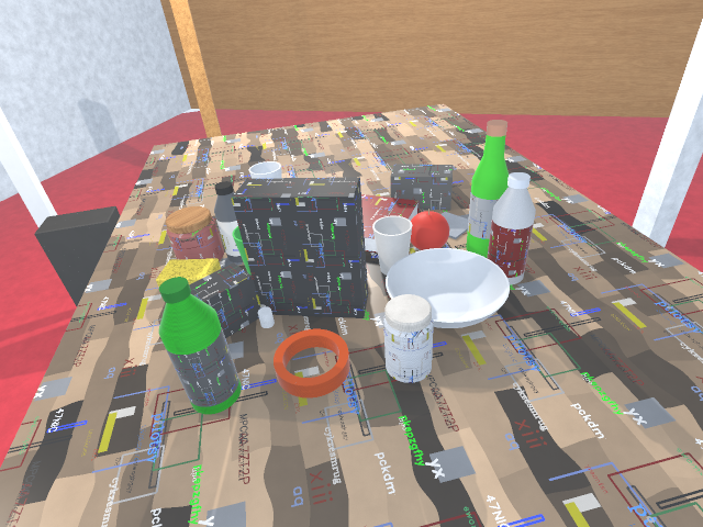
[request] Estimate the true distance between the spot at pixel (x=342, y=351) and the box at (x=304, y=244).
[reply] 15.5 cm
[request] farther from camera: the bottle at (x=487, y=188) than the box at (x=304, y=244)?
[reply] yes
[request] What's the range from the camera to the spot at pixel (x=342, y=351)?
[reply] 58.1 cm
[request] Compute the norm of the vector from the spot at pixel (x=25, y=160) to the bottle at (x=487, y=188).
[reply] 174.6 cm
